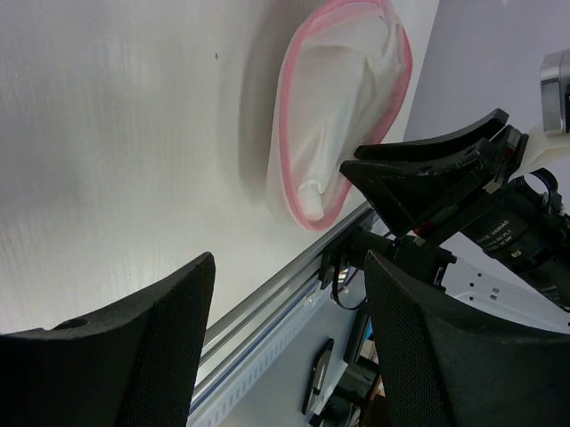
estimated 3D distance, pixel <186, 47> to pixel <46, 125>	79 millimetres
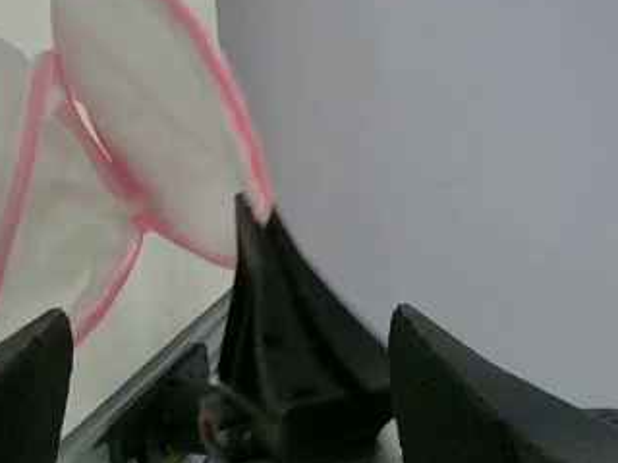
estimated 3D distance, pixel <147, 444> to pixel <221, 47>	484 millimetres
